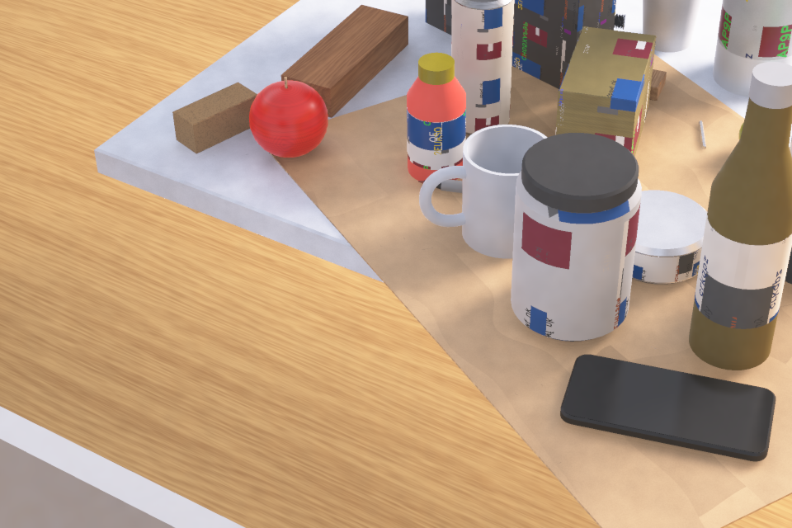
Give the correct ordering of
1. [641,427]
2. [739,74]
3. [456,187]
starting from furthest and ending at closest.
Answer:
[739,74], [456,187], [641,427]

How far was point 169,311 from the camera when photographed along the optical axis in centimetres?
204.0

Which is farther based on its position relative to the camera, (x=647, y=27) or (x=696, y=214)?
(x=647, y=27)

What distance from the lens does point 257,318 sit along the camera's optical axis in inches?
79.75

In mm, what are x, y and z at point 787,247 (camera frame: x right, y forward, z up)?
(268, 977, 11)

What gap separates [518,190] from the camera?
3.338 ft

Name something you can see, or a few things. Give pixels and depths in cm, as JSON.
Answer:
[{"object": "phone", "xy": [670, 407], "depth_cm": 99.6}, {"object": "jar", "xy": [575, 236], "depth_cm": 99.4}]

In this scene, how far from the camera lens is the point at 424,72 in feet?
3.835

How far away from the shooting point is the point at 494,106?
1257 mm

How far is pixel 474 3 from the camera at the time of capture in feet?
3.924

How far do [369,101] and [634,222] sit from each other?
0.393 meters

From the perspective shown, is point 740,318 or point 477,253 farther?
point 477,253

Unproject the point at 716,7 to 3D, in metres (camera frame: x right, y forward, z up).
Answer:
(0.327, 1.460, 0.263)

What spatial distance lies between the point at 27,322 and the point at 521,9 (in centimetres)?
100.1

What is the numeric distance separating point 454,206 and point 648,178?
0.170 metres

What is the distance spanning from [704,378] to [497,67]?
14.02 inches

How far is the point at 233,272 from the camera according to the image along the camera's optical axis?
210.6 cm

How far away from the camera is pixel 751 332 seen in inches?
39.92
